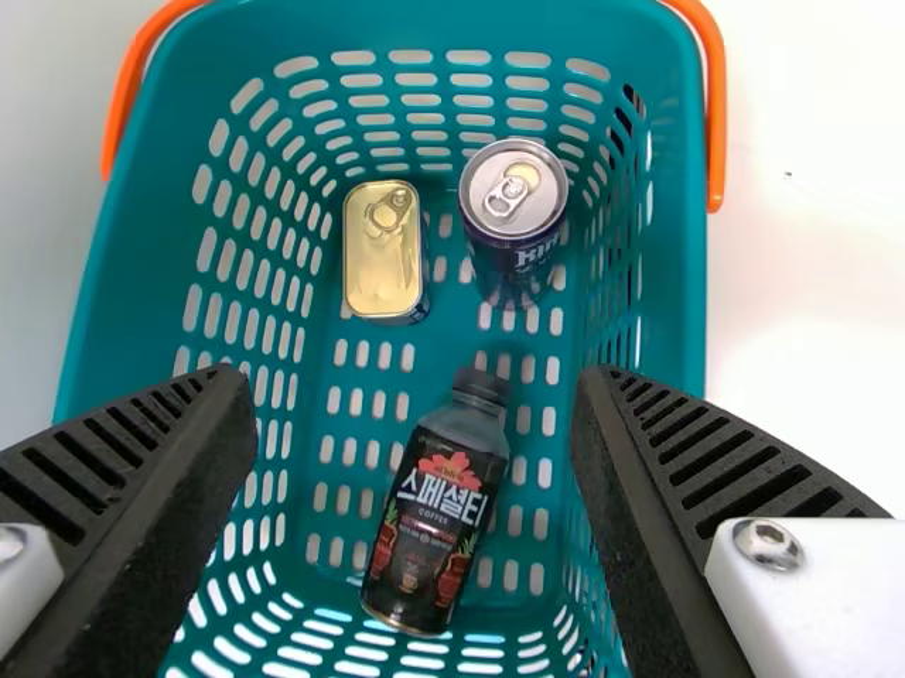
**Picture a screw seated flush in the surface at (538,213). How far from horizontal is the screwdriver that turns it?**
87°

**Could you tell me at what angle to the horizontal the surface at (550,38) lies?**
84°

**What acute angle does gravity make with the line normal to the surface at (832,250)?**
0°

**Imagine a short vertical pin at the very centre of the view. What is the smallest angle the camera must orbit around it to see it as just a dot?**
15°

